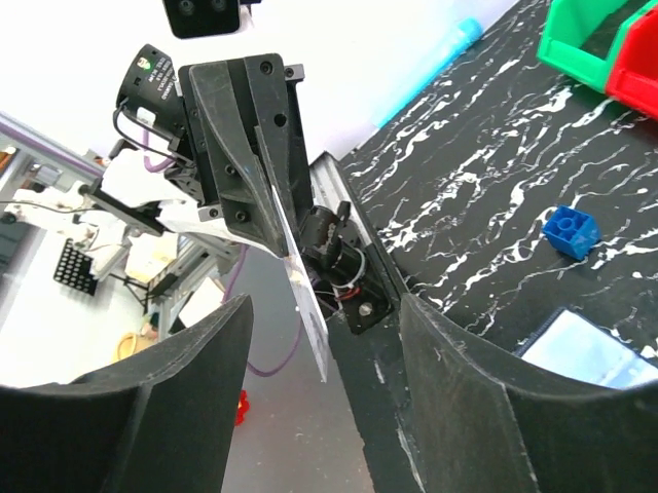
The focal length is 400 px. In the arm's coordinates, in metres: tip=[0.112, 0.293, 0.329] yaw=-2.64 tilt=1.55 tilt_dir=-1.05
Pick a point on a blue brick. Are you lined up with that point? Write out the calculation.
Blue brick: pixel (572, 231)
Going straight down, the gripper lands at: (570, 452)
Error right in the picture ≈ 0.074 m
Error up in the picture ≈ 0.175 m
Picture right, in the arm's axes = (cos(yaw), sin(yaw)) = (cos(-2.64), sin(-2.64)) = (-0.877, -0.481)
Picture up, in the arm's axes = (-sin(yaw), cos(yaw)) = (0.481, -0.877)
Move = error right * picture right + error up * picture up = 0.074 * (-0.877, -0.481) + 0.175 * (0.481, -0.877) = (0.019, -0.189) m
New position = tip + move = (0.112, 0.293) + (0.019, -0.189) = (0.131, 0.104) m
Distance to move = sqrt(0.019^2 + (-0.189)^2) = 0.190 m
Lined up (within 0.02 m)? 0.190 >= 0.02, so no
